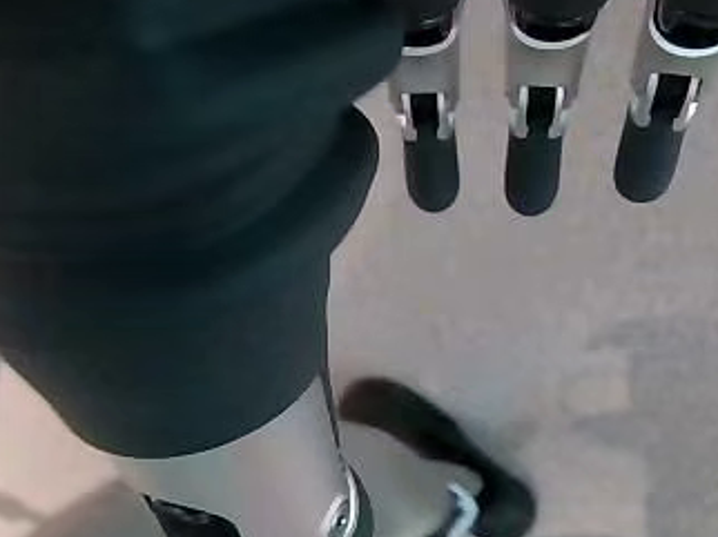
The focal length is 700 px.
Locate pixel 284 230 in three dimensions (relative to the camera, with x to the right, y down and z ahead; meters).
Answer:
(-0.008, -0.004, 0.078)

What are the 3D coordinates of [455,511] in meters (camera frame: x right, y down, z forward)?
(0.071, 0.181, 0.504)

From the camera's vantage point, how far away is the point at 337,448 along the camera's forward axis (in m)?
0.138

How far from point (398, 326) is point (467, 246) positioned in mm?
90

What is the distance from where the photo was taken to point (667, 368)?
1.679 feet

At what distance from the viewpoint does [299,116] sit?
0.069 meters

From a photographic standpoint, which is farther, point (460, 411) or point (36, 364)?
point (460, 411)

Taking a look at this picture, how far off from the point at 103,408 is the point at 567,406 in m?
0.493

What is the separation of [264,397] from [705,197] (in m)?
0.515

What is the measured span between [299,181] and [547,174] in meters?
0.140

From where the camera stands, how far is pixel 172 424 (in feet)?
0.318

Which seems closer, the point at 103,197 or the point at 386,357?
the point at 103,197

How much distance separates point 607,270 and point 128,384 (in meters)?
0.506

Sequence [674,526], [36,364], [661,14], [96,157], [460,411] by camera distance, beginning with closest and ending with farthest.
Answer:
[96,157] < [36,364] < [661,14] < [674,526] < [460,411]

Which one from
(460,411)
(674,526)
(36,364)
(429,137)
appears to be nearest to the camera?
(36,364)

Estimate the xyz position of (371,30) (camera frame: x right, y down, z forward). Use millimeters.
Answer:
(1, -22, 70)

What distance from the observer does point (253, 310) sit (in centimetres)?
8.3

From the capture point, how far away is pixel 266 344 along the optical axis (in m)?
0.089

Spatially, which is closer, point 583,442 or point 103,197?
point 103,197

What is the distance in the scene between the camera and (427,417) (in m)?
0.577

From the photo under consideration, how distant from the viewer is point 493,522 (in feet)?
1.716

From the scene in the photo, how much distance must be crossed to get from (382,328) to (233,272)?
1.741 ft

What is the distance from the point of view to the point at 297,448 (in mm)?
116
